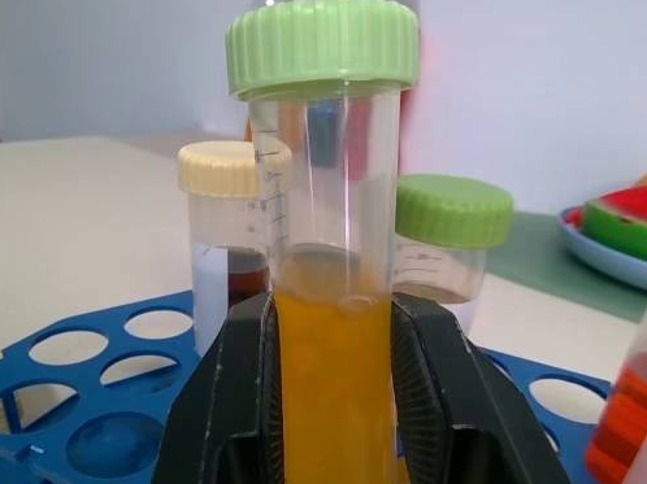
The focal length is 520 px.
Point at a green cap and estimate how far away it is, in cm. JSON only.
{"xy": [317, 39], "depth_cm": 7.7}
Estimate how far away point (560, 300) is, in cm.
37.2
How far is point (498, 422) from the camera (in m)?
0.07
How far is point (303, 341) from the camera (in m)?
0.10
